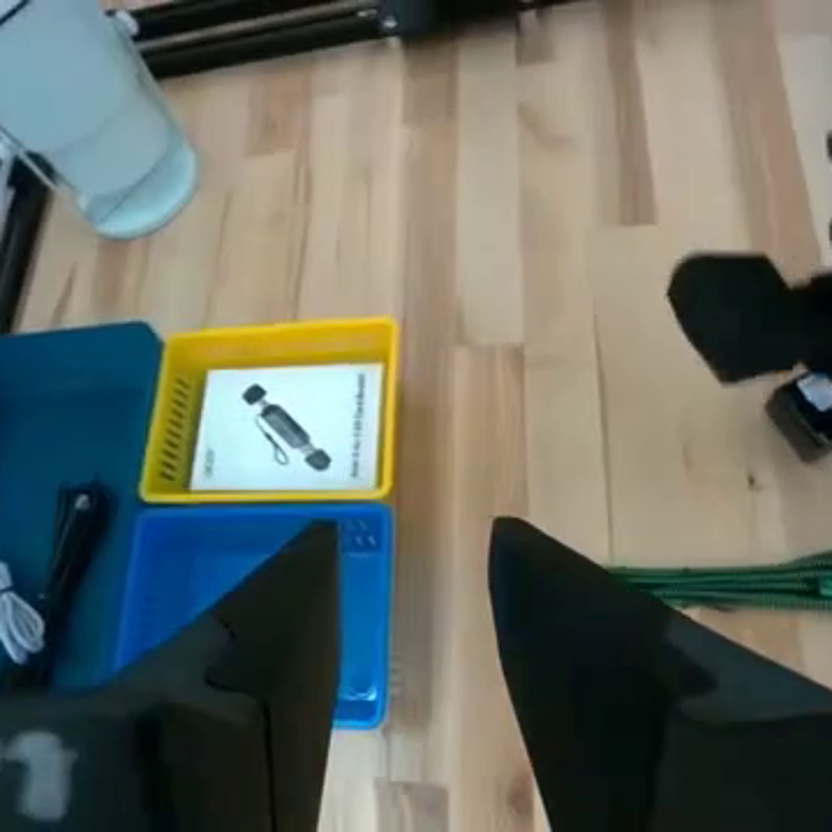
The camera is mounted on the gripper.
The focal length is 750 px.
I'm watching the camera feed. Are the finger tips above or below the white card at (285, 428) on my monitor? In the picture, the finger tips are below the white card at (285, 428).
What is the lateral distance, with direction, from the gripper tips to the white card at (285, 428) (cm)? For the white card at (285, 428): 5.3 cm to the left.
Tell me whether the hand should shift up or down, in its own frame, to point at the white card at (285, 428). To aim directly at the white card at (285, 428), the end effector must shift, in its own frame, down.
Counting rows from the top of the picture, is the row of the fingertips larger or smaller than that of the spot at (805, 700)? The row number is smaller for the fingertips.
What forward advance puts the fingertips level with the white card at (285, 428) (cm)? Something like 33.2 cm.
